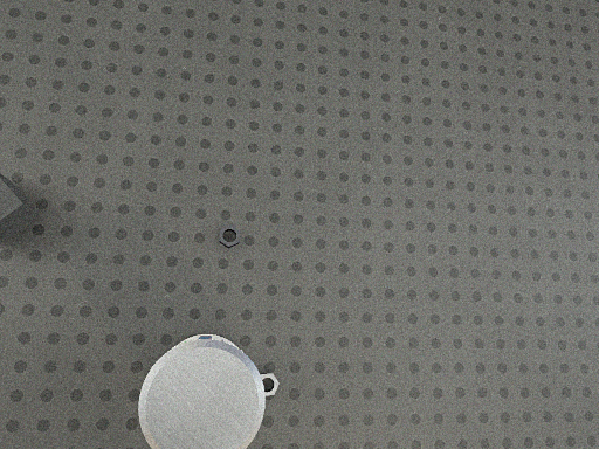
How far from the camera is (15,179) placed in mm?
372

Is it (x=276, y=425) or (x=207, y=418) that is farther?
(x=276, y=425)

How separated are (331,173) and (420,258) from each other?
10.8 cm

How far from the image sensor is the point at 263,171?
1.344 ft

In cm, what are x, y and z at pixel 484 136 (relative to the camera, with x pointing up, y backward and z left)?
(8.4, -45.7, -17.6)

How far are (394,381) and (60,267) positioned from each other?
0.279 meters

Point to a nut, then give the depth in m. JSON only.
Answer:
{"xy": [274, 382], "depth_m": 0.369}

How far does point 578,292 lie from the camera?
442 millimetres

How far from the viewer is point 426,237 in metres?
0.425

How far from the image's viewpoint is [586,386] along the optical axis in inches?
16.73

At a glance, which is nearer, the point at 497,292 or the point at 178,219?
the point at 178,219

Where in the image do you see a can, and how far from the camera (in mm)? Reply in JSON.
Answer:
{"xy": [201, 396], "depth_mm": 251}

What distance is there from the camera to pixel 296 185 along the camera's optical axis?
413 millimetres

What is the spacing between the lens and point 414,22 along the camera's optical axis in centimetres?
46.8

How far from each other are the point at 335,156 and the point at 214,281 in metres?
0.151

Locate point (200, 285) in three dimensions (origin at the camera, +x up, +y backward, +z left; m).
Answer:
(-0.049, -0.381, 0.079)

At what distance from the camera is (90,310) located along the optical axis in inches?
14.30

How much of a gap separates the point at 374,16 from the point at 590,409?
40.7 centimetres
